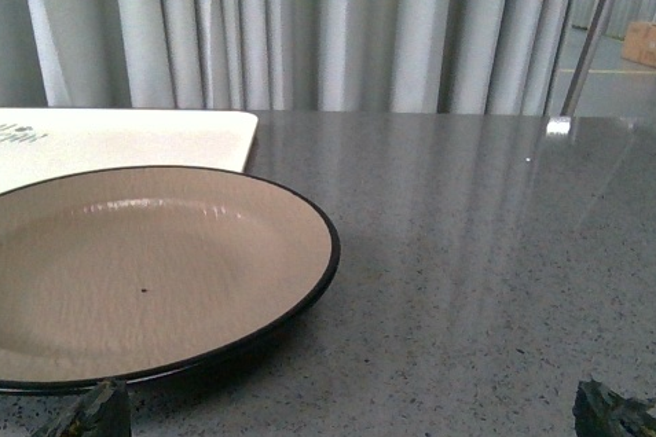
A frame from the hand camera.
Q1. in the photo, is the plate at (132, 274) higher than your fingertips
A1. Yes.

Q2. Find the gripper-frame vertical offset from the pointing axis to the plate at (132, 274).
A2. You'd move 85 mm down.

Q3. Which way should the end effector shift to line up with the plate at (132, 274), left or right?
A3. Left, as far as I can tell.

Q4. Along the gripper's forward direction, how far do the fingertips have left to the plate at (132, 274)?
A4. Still 191 mm.

